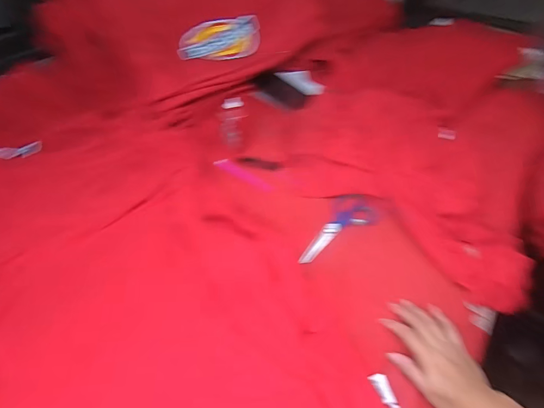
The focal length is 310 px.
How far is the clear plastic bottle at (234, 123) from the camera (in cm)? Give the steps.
Opposite edges: (231, 97), (235, 149)
Actual size ~ 10.5 cm
Size in the image = sqrt((235 - 231)**2 + (149 - 97)**2) = 52 px
Distance from the camera = focal length * actual size / size in the image = 310 * 10.5 / 52 = 62.6 cm
